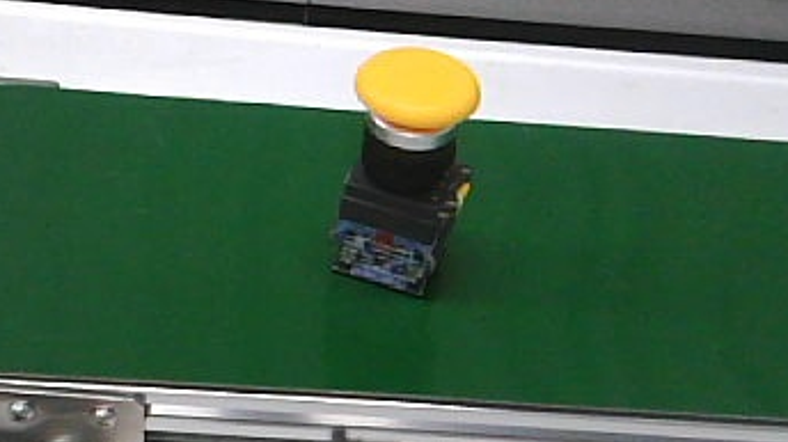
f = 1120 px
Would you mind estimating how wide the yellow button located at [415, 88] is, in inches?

1.5 inches.

